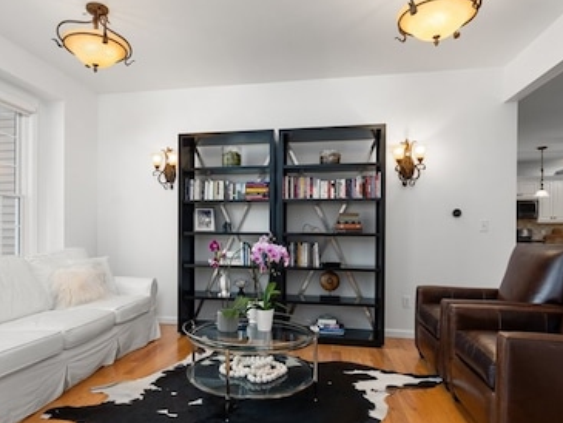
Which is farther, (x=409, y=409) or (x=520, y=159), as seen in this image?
(x=520, y=159)

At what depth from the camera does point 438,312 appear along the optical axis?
2965mm

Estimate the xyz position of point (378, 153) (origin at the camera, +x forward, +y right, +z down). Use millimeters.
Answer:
(3833, 901, -538)

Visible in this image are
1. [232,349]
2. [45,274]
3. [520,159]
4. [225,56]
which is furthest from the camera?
[520,159]

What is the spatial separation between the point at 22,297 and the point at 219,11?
8.62 feet

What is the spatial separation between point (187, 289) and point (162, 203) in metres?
1.07

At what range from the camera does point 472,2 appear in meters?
2.27

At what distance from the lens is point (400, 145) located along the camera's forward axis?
4.11 m

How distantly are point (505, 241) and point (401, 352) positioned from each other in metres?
1.58

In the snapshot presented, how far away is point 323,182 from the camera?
3932 millimetres

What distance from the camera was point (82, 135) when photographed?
4.23m

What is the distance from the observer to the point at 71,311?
2816 millimetres

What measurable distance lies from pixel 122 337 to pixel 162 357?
385 mm

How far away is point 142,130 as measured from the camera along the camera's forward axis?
446 cm

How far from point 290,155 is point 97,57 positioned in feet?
6.58

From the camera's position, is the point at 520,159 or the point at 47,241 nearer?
the point at 47,241

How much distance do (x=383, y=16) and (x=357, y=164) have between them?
128 centimetres

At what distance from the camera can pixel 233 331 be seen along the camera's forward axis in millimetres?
2498

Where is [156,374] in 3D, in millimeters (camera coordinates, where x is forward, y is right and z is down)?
(2768, -962, 1243)

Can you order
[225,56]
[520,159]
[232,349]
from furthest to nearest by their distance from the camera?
[520,159] > [225,56] > [232,349]

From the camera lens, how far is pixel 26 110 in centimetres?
369

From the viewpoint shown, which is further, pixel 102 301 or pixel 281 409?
pixel 102 301

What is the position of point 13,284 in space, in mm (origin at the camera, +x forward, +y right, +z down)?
(2722, -2065, 564)
